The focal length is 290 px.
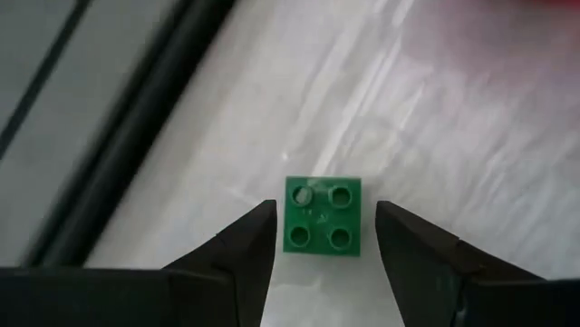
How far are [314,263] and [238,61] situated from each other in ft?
0.36

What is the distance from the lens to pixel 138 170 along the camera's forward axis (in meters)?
0.16

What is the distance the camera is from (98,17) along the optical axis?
0.18 metres

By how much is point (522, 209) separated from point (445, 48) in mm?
80

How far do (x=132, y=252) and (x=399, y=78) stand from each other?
16.3 cm

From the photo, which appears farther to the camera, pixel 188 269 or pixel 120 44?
pixel 120 44

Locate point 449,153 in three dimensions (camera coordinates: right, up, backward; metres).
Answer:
(0.072, 0.006, -0.133)

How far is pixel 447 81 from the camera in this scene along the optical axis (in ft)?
0.45

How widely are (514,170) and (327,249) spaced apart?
0.295ft

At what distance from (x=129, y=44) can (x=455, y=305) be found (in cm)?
19.9

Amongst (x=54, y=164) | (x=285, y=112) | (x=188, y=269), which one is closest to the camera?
(x=188, y=269)

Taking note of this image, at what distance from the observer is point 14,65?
0.19 metres

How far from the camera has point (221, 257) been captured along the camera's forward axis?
0.07 metres

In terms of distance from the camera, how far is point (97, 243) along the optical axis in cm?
15.9

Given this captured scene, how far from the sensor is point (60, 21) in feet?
0.61

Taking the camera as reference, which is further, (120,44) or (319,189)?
(120,44)

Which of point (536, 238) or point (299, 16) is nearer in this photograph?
point (536, 238)

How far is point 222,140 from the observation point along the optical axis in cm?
15.4

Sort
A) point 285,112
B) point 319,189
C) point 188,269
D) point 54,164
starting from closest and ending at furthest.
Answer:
1. point 188,269
2. point 319,189
3. point 285,112
4. point 54,164

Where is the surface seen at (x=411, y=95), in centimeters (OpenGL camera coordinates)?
(5.7, 3.4, -13.9)

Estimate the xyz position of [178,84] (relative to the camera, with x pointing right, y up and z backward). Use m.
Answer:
(-0.061, 0.044, -0.157)

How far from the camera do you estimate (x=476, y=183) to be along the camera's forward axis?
0.426ft

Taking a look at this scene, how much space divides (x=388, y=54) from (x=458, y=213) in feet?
0.27
